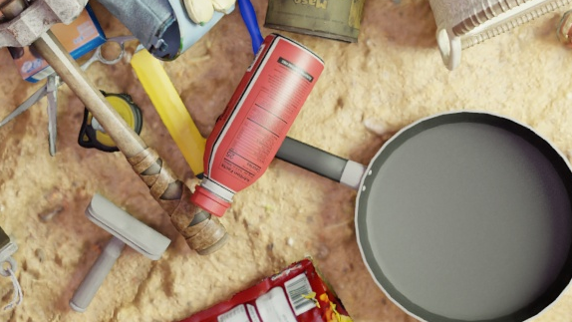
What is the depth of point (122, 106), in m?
0.888
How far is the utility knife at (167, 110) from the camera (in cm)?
89.9
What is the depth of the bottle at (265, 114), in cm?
85.8
